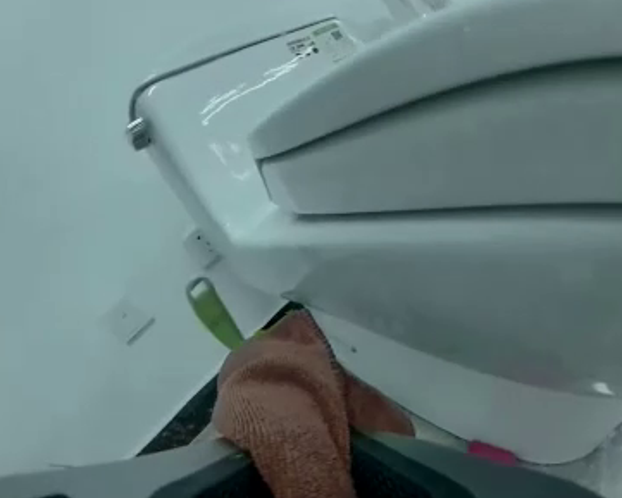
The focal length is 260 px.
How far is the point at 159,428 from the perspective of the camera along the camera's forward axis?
514mm

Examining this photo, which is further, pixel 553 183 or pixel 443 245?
pixel 443 245

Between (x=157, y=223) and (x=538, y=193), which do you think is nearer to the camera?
(x=538, y=193)

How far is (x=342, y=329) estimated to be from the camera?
0.456m

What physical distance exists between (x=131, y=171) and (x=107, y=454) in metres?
0.686

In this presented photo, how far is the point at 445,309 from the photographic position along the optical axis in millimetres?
99

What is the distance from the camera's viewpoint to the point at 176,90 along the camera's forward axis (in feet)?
0.976

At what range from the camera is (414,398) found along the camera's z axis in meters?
0.349

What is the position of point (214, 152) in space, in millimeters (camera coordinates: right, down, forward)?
(-116, -119, 307)

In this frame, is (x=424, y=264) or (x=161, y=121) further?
(x=161, y=121)

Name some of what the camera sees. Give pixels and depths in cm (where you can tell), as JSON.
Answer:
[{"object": "rust-brown cloth", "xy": [293, 438]}, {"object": "tank", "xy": [233, 95], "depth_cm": 32.8}, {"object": "white toilet", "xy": [550, 205]}]

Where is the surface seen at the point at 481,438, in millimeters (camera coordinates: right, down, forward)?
(239, 255, 258)

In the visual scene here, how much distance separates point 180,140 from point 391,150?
0.297 m

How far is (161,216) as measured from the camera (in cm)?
55.8

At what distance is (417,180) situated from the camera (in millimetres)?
78

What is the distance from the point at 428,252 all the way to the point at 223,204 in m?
0.260

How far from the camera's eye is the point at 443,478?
4.8 cm

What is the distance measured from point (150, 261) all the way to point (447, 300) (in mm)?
611
